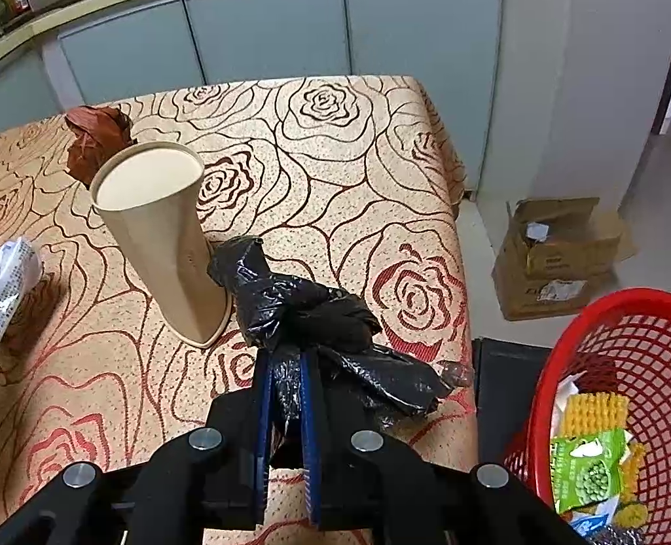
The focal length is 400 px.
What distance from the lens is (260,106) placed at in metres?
0.359

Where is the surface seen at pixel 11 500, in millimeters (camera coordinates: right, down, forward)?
(-166, 125, 135)

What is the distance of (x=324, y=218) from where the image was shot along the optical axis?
25.3 centimetres

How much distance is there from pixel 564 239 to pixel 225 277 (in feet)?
3.047

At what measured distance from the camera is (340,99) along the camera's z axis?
1.170ft

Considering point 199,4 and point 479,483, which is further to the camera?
point 199,4

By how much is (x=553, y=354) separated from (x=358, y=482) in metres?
0.162

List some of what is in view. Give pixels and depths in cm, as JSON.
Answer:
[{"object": "upturned paper cup", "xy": [165, 235], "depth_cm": 15.3}, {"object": "knotted black plastic bag", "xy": [309, 310], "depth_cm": 12.4}]

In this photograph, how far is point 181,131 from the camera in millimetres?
344

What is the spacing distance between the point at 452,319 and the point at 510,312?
32.99 inches

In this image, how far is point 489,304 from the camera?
1000mm

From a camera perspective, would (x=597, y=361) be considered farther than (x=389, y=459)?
Yes

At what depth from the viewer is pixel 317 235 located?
0.244 meters

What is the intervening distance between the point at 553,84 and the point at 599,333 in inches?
25.73

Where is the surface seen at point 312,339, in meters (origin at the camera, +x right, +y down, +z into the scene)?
(-0.007, 0.021, 0.124)

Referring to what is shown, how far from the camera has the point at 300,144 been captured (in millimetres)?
310

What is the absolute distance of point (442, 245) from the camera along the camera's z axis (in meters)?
0.232

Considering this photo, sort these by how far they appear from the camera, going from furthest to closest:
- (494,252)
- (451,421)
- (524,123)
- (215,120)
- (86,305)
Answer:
(494,252)
(524,123)
(215,120)
(86,305)
(451,421)
